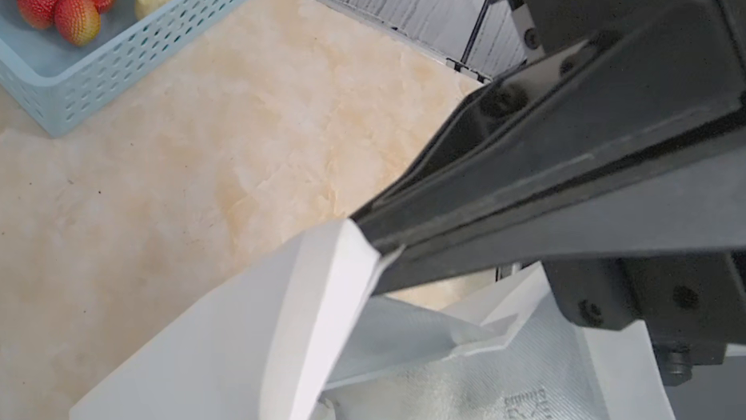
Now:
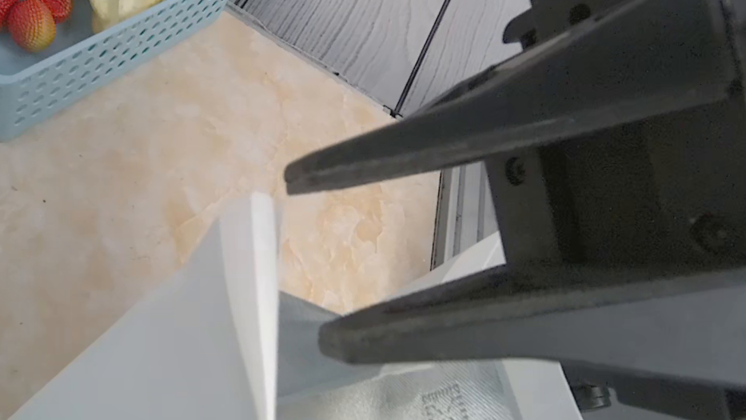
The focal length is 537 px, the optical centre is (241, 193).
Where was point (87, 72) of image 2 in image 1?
[131, 61]
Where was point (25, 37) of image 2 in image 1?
[71, 32]
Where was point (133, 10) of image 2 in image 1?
out of view
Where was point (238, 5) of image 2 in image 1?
out of view
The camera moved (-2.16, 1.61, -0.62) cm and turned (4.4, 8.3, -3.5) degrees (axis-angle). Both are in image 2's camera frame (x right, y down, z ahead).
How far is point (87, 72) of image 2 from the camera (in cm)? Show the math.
In image 1: (131, 61)
Lens distortion: small, but non-square pixels can throw off triangulation
Depth by eye ≈ 42.2 cm
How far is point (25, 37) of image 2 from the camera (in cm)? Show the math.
In image 1: (71, 32)
Lens distortion: small, but non-square pixels can throw off triangulation
Depth by eye ≈ 42.7 cm
